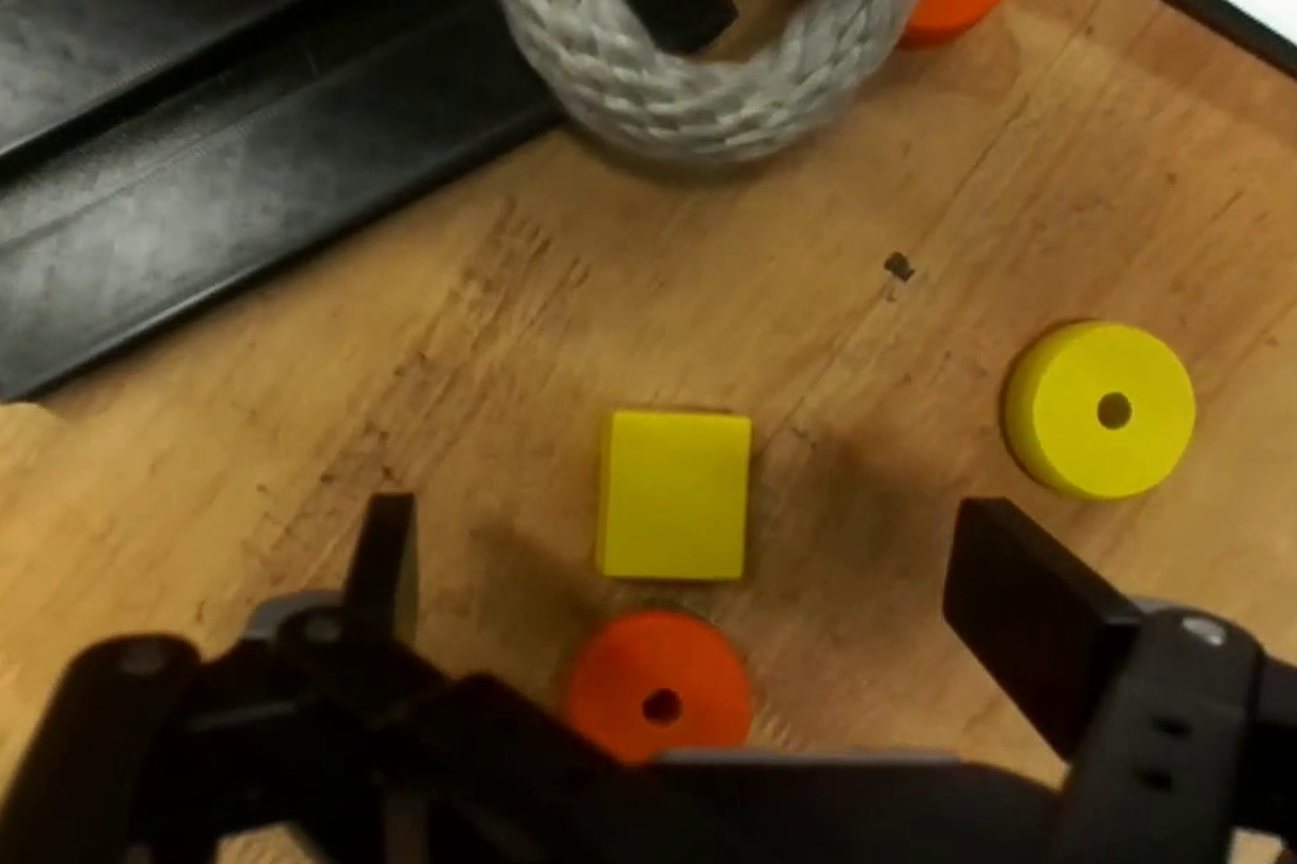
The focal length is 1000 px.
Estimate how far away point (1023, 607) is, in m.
0.139
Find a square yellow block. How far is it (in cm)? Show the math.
Position in the image: (675, 491)
Endpoints: (669, 578), (678, 414)
Size in pixels = √((678 − 669)² + (578 − 414)²) = 164 px
Real size ≈ 3.1 cm
Distance from the camera = focal length × real size / size in pixels = 1000 × 3.1 / 164 = 18.9 cm
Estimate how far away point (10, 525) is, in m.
0.187
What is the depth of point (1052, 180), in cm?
20.8
